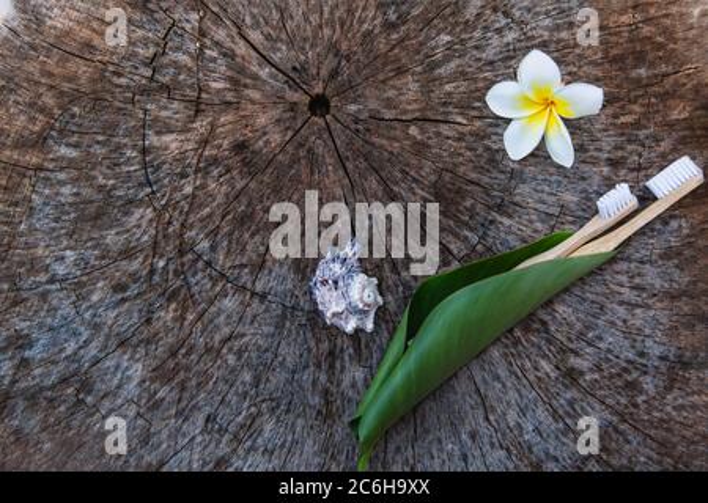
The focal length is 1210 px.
**Question:** What's the actual width across the green leaf?
**Answer:** 1.7 inches

**Question:** To grasp the bamboo toothbrush seen at (666, 198), what opening width is needed?
**Answer:** 0.6 inches

**Question:** Looking at the plumeria flower, how wide is it?
**Answer:** 2.2 inches

